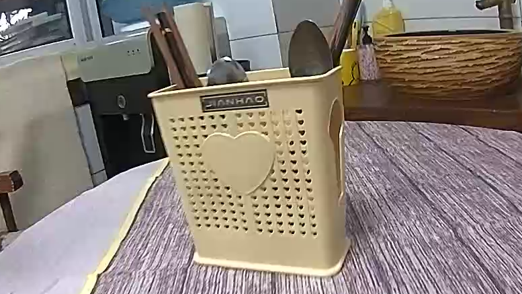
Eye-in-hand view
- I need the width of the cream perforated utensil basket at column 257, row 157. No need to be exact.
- Approximately 13 cm.
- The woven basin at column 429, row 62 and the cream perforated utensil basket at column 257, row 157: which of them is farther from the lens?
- The woven basin, by depth.
